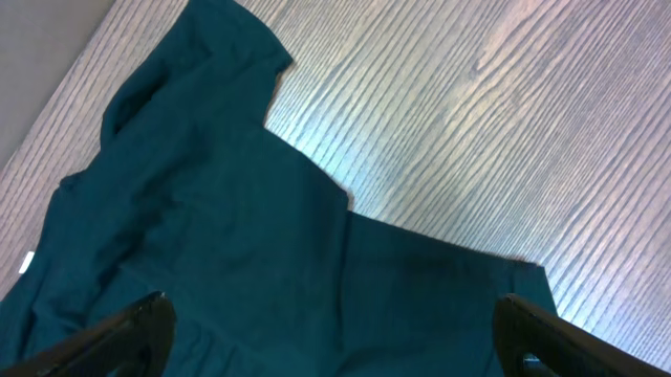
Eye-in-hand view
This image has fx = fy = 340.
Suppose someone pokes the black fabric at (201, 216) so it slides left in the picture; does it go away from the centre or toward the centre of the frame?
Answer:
Away from the centre.
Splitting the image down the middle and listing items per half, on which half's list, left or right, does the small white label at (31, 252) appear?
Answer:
Left.
